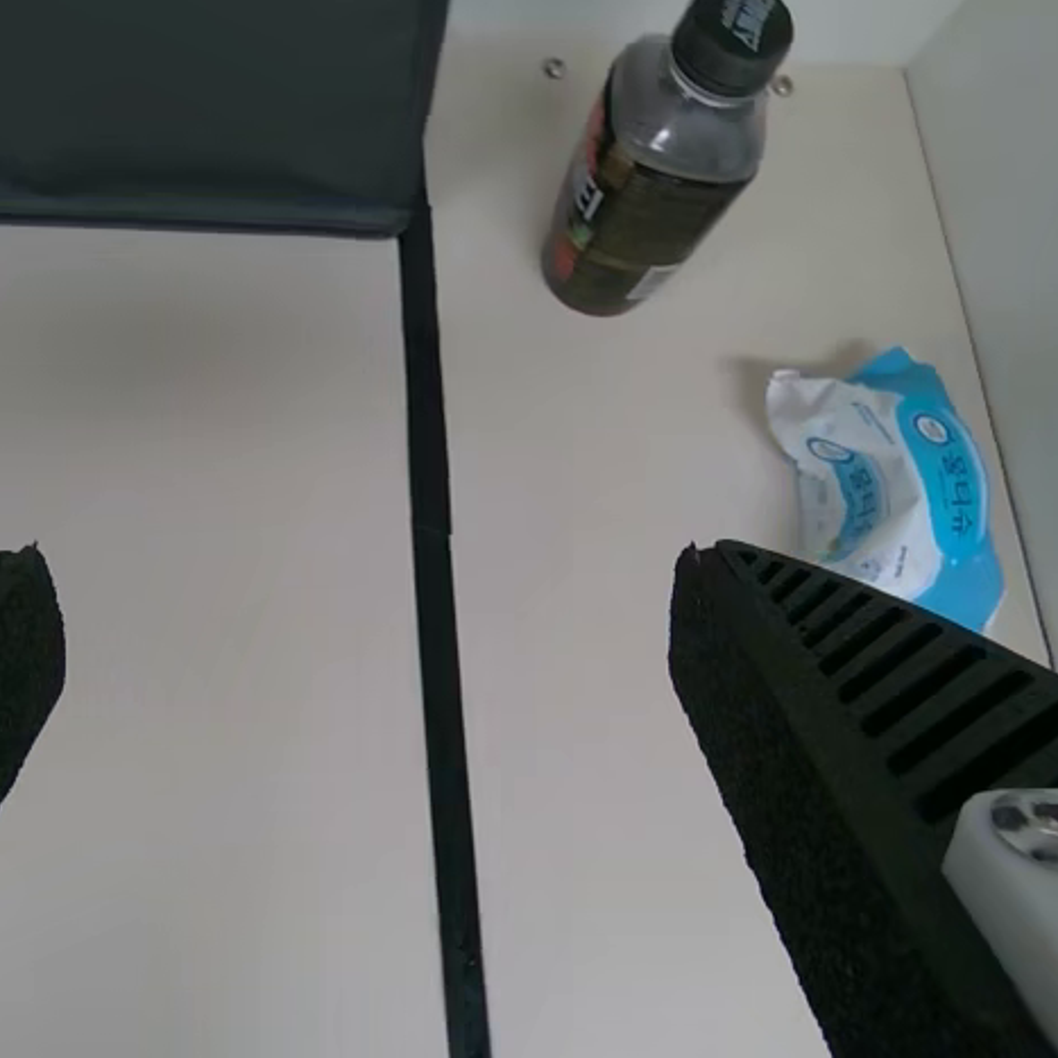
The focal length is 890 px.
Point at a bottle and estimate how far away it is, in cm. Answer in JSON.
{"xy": [671, 146], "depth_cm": 34.9}
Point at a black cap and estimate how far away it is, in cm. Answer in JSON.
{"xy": [732, 37], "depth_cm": 31.7}
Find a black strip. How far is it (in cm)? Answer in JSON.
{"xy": [465, 1002], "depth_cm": 35.6}
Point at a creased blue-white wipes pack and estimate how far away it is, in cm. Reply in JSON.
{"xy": [877, 445], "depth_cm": 40.7}
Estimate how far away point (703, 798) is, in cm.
39.4
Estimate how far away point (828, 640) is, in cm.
9.1
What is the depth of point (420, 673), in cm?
39.2
